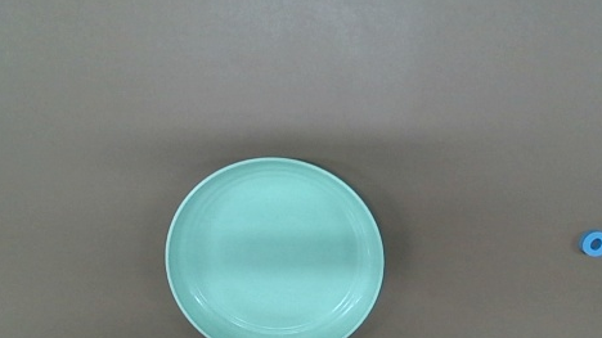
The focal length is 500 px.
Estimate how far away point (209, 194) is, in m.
0.453
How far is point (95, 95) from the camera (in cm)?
44.4
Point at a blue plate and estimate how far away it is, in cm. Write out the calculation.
Location: (277, 251)
Edge pixels: (166, 259), (382, 259)
Apparent span = 382 - 166 = 216 px
Actual span ≈ 19.8 cm
Depth = focal length · actual span / apparent span = 500 · 19.8 / 216 = 45.8 cm
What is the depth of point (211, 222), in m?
0.467
